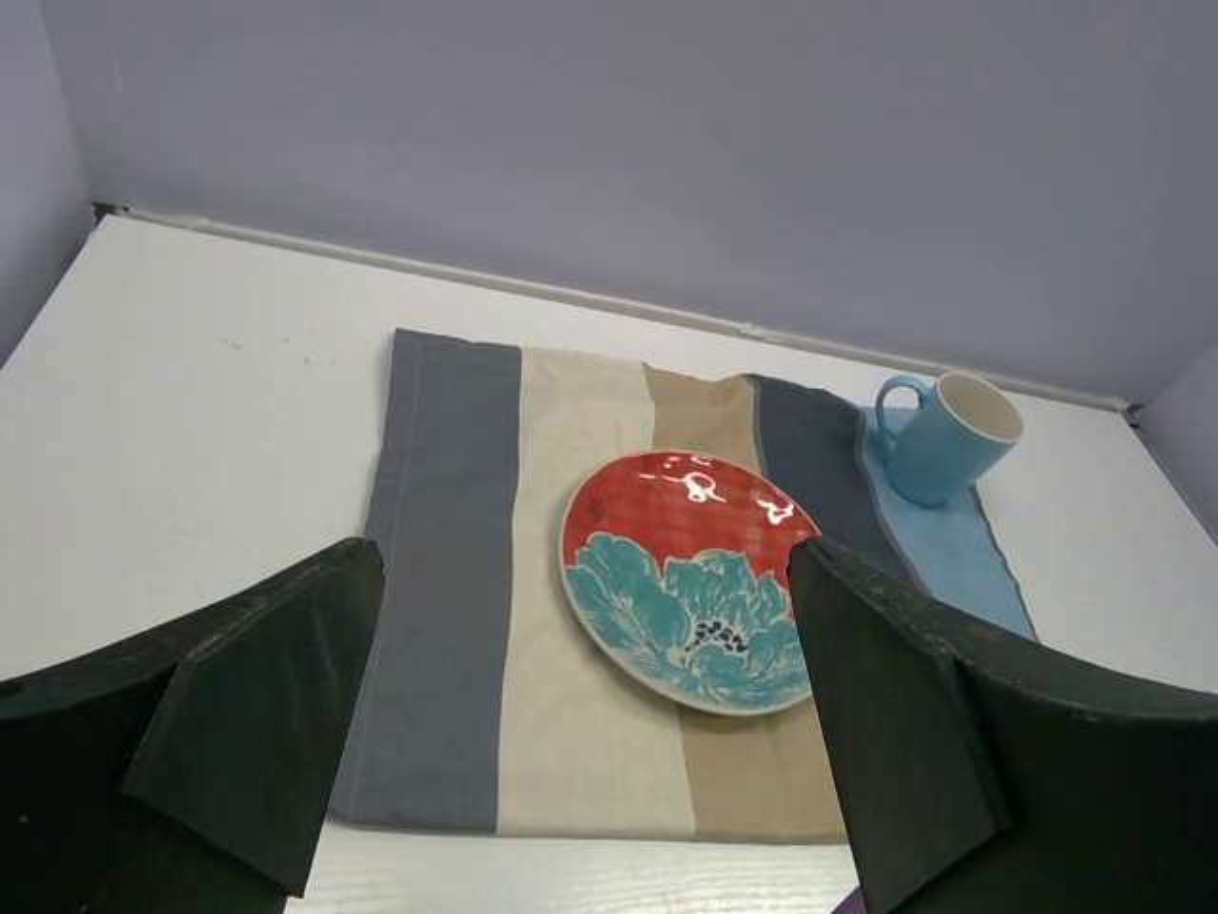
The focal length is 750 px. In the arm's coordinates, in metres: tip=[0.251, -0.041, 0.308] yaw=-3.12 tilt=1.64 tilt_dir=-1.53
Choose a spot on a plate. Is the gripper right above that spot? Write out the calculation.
Plate: pixel (678, 537)
Where the gripper would land: (429, 910)
Gap right in the image: about 0.142 m
Gap up in the image: about 0.254 m
Image right, in the arm's axes = (cos(yaw), sin(yaw)) = (cos(-3.12), sin(-3.12)) = (-1.000, -0.022)
Image up, in the arm's axes = (-sin(yaw), cos(yaw)) = (0.022, -1.000)
Move = gap right * image right + gap up * image up = 0.142 * (-1.000, -0.022) + 0.254 * (0.022, -1.000) = (-0.136, -0.257) m
Goal = tip + move = (0.251, -0.041) + (-0.136, -0.257) = (0.115, -0.298) m
Distance to move = sqrt((-0.136)^2 + (-0.257)^2) = 0.291 m
Lined up (within 0.02 m)? 0.291 >= 0.02, so no
